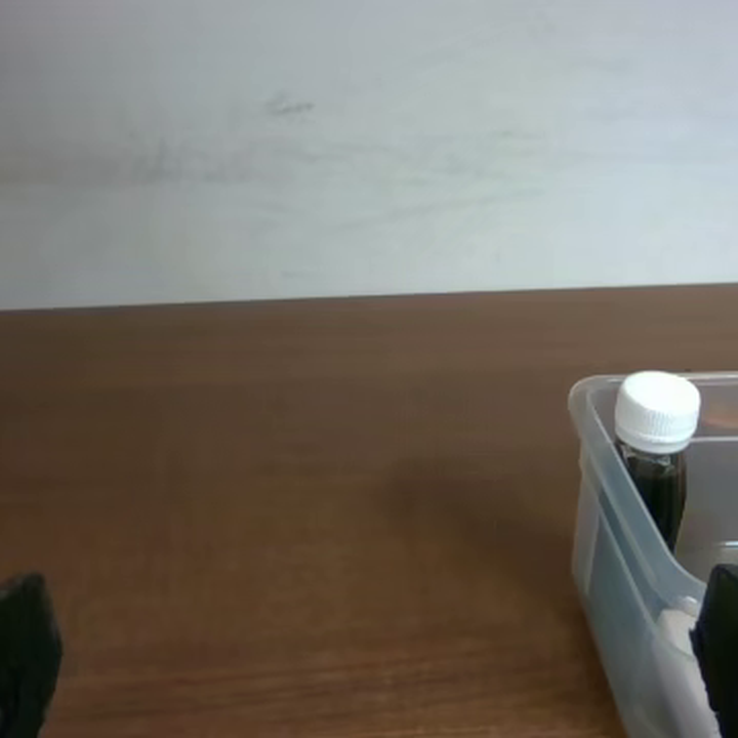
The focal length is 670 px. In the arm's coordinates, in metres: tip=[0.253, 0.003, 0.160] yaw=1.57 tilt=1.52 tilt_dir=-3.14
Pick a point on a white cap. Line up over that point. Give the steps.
White cap: at (657, 413)
Where the gripper would land: below the image
Error right in the image ≈ 0.103 m
Error up in the image ≈ 0.145 m
Image right, in the arm's axes = (cos(yaw), sin(yaw)) = (cos(1.57), sin(1.57)) = (0.001, 1.000)
Image up, in the arm's axes = (-sin(yaw), cos(yaw)) = (-1.000, 0.001)
Move = error right · image right + error up · image up = 0.103 · (0.001, 1.000) + 0.145 · (-1.000, 0.001) = (-0.145, 0.103) m
New position = tip + move = (0.253, 0.003) + (-0.145, 0.103) = (0.108, 0.106) m
Distance to move = √((-0.145)² + 0.103²) = 0.178 m
Lined up before the move (within 0.02 m)? 0.178 ≥ 0.02, so no
